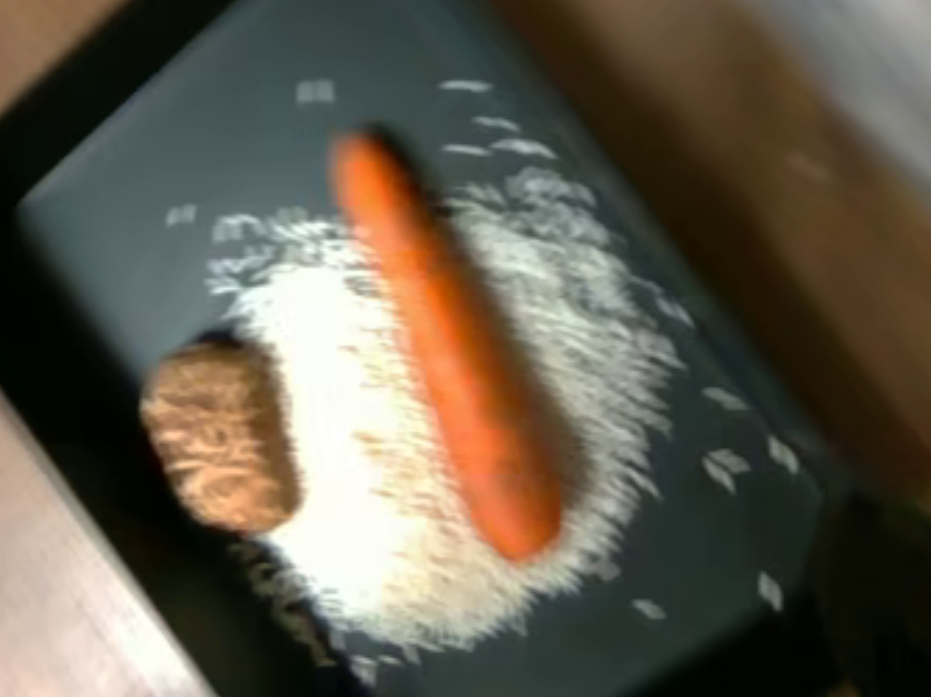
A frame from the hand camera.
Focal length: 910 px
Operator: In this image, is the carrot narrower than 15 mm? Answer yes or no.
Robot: No
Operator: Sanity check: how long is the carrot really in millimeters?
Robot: Roughly 132 mm
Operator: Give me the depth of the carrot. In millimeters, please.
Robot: Roughly 263 mm
